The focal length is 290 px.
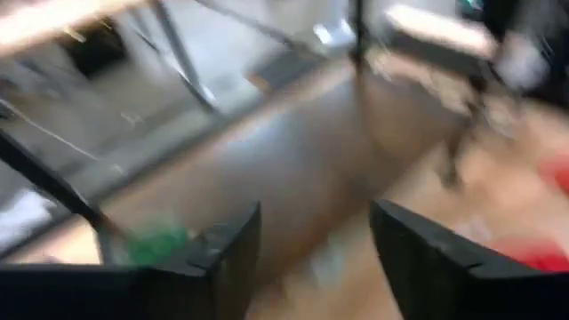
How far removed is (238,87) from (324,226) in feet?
6.42

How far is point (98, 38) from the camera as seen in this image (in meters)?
2.54

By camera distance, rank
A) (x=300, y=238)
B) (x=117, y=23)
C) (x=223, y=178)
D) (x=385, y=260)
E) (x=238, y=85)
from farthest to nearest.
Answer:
(x=117, y=23) → (x=238, y=85) → (x=223, y=178) → (x=300, y=238) → (x=385, y=260)

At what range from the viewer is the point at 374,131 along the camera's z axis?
0.35m

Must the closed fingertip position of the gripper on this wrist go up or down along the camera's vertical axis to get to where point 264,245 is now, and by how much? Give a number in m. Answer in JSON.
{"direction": "down", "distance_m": 0.062}

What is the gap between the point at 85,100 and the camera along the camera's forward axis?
2.40 m

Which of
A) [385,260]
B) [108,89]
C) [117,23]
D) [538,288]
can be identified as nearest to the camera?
[538,288]

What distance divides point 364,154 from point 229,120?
0.996 ft

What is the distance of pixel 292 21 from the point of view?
2.67m

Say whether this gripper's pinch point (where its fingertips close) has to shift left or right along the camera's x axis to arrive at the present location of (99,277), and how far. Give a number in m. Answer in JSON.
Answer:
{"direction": "left", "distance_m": 0.033}

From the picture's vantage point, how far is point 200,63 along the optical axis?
2.45m

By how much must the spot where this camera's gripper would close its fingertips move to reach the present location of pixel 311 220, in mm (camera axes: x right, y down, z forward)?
(15, 39, 180)

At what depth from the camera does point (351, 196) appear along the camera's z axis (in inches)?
11.86

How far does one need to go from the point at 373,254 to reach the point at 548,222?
22.0 centimetres

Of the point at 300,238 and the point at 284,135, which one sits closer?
the point at 300,238

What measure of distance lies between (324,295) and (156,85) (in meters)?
2.41

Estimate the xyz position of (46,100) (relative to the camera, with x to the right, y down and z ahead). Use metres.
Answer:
(-2.109, -0.545, 2.503)

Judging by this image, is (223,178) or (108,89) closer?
(223,178)

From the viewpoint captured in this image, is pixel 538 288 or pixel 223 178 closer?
pixel 538 288

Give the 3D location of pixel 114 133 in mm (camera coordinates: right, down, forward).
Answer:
(-1211, -204, 2010)

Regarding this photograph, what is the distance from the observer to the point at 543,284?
4.1cm

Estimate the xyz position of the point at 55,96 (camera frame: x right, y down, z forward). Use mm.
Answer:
(-2061, -593, 2540)

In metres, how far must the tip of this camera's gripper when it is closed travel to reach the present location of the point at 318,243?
0.17

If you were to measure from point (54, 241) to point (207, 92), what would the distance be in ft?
5.44

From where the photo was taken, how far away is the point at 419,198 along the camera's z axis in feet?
1.34

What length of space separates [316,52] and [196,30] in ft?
4.66

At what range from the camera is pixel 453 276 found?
0.06 m
